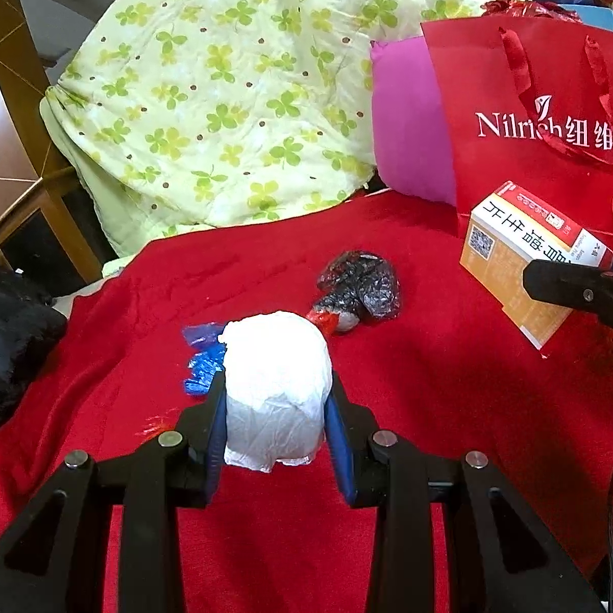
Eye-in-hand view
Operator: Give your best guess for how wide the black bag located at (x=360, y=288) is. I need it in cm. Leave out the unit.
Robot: 9.8
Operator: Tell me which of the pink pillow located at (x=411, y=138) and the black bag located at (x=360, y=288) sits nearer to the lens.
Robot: black bag
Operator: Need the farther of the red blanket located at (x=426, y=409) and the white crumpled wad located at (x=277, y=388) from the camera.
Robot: red blanket
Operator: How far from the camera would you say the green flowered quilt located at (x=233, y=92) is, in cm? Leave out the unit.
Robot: 81.0
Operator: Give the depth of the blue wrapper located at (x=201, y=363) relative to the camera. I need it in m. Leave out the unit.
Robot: 0.341
